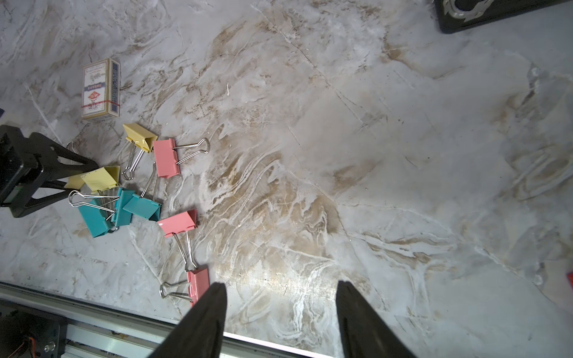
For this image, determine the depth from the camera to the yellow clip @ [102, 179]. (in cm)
31.0 cm

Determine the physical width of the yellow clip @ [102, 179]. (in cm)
3.2 cm

